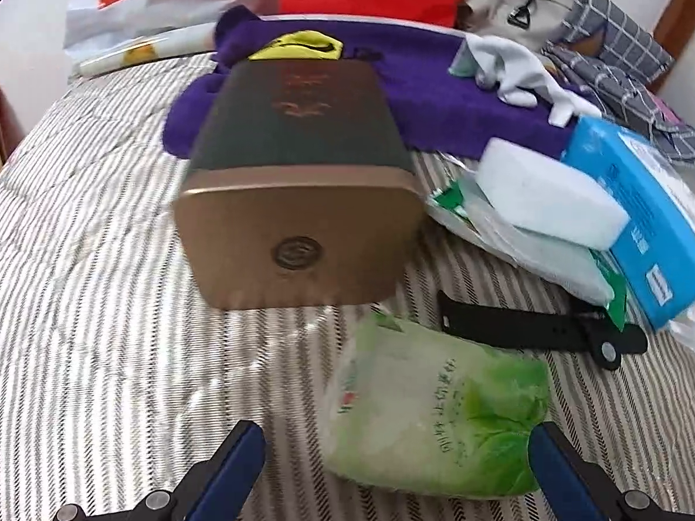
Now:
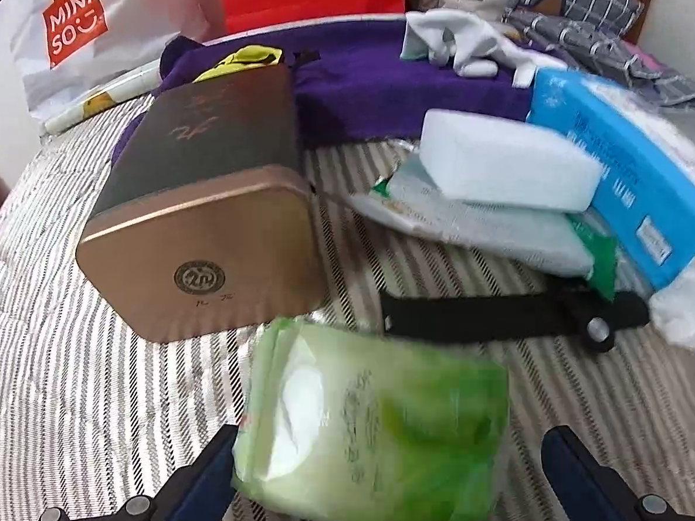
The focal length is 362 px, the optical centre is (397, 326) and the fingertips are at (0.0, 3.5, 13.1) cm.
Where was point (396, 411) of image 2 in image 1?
[478, 394]
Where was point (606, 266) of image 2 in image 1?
[619, 300]
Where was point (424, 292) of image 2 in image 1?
[474, 299]
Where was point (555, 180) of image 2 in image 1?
[592, 222]
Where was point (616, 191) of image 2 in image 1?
[634, 237]
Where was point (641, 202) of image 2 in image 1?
[653, 250]
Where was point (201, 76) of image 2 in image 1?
[265, 52]
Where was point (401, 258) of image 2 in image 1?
[456, 265]
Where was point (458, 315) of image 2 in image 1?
[503, 324]
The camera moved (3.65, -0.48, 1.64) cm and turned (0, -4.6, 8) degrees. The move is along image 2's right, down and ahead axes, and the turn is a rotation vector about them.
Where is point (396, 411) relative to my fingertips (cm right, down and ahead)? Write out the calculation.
In image 1: (478, 394)
Lens distortion: small
Corrected for the turn = (478, 394) rotated by (0, 4.6, -8) degrees = (518, 381)
Disparity in x = 518 - 396 = 122 px
Pixels from centre = 518 - 397 = 121 px
Depth = (focal length · move right - pixels from centre · move ahead) / disparity = (362 · 3.65 - 121 · 1.64) / 122 = (1321.3 - 198.44) / 122 = 1122.86 / 122 = 9.2 cm
Right of the camera = (x - centre x) · depth / focal length = (396 - 397) · 9.2 / 362 = 0.0 cm
Down from the camera = (y - centre y) · depth / focal length = (411 - 326) · 9.2 / 362 = 2.2 cm
From the fingertips = (right, down, depth) - fingertips = (0.0, 2.2, 9.2) - (0.0, 3.5, 13.1) = (0.0, -1.3, -3.9) cm
Between the fingers? no
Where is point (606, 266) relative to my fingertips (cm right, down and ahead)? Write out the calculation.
In image 1: (619, 300)
Lens distortion: too large to triangulate
Estimated depth ≈ 15.1 cm
Right of the camera ≈ 10.0 cm
Down from the camera ≈ -2.9 cm
From the fingertips = (right, down, depth) - fingertips = (10.0, -2.9, 15.1) - (0.0, 3.5, 13.1) = (10.0, -6.4, 2.0) cm
Between the fingers? no
